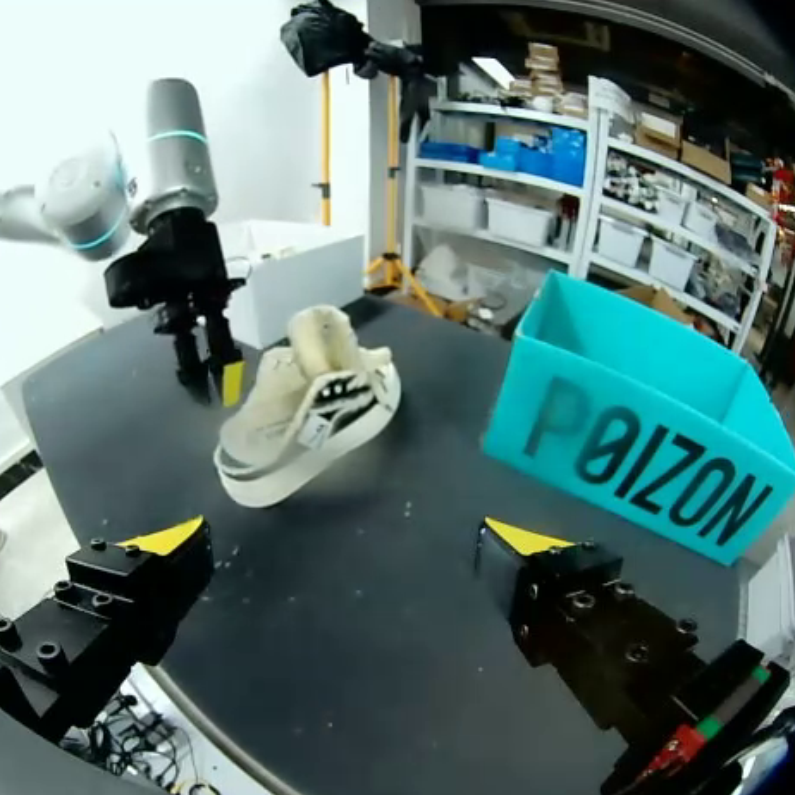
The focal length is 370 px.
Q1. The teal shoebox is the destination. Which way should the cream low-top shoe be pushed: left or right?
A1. Right.

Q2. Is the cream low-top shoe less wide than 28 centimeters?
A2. Yes.

